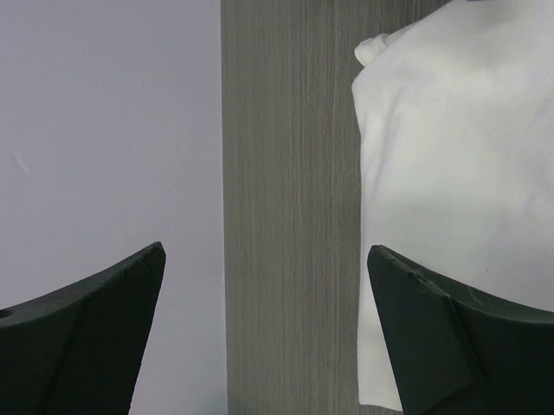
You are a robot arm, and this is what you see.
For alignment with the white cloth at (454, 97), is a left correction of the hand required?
no
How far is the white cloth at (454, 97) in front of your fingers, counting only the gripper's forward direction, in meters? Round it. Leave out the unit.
0.06
